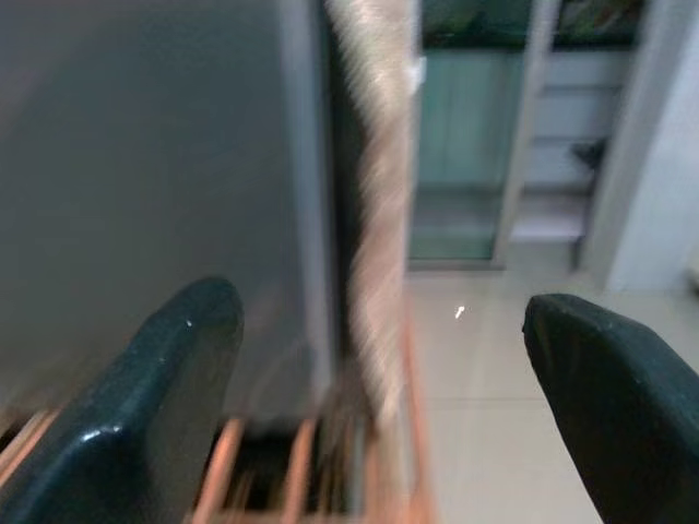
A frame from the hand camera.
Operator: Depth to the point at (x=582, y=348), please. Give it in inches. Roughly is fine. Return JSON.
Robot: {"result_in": 3}
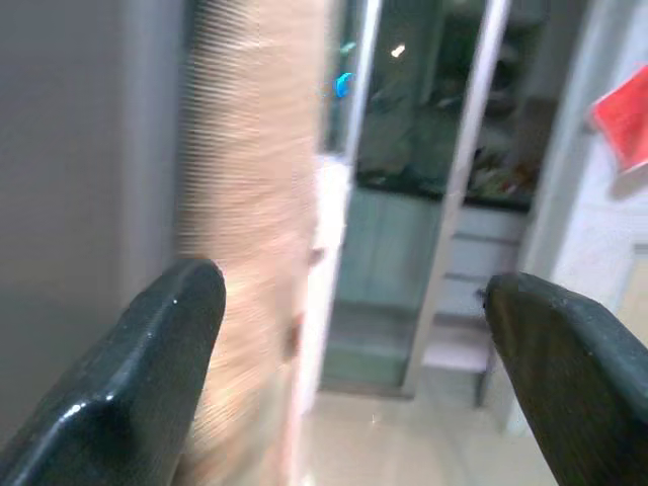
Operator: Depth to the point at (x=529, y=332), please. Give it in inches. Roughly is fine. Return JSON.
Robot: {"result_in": 3}
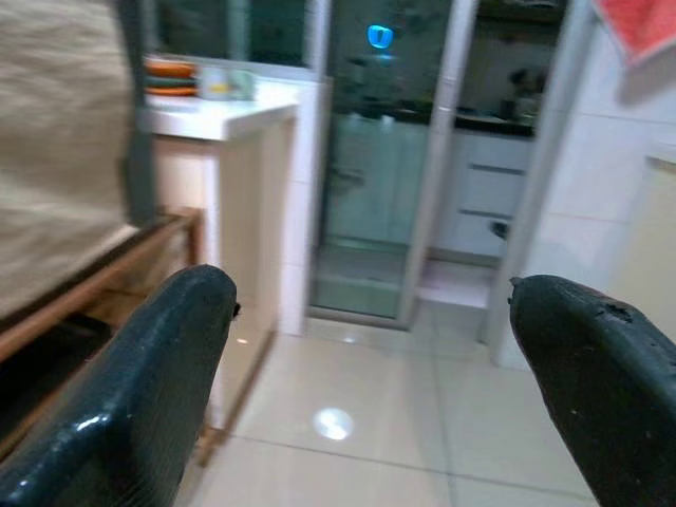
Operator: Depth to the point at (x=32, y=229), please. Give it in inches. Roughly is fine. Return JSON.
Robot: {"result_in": 16}
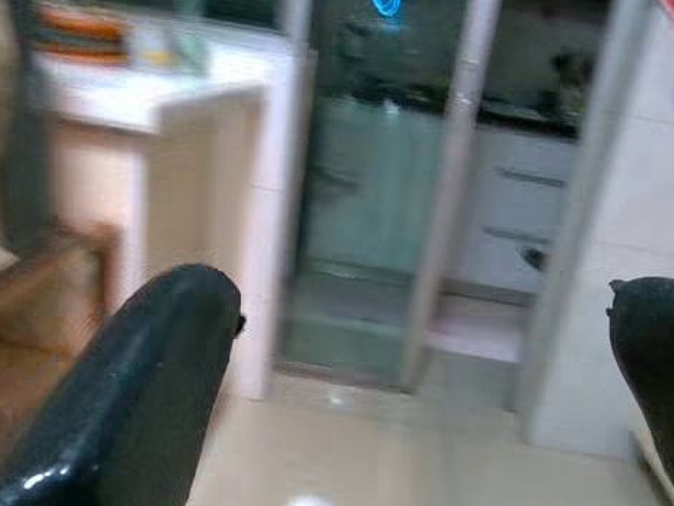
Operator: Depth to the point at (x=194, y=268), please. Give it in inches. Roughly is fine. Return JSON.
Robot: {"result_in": 4}
